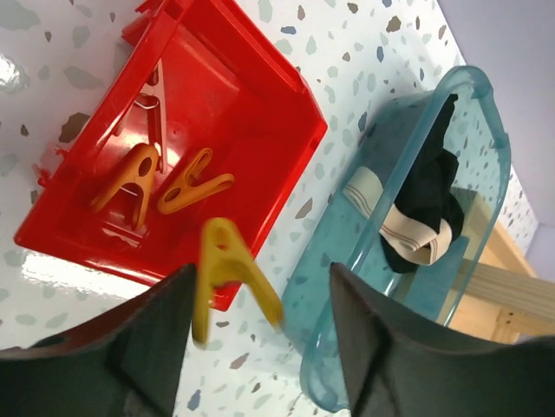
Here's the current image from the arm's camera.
Side of the orange clothespin at <182, 193> with respect to the end effector: left or right? Answer in a sentence.

Aligning the TCP with the orange clothespin at <182, 193> requires a shift to the left.

How far back from the lens is the orange clothespin at <182, 193>? Answer in a sentence.

The range from the camera to the orange clothespin at <182, 193> is 9.6 in.

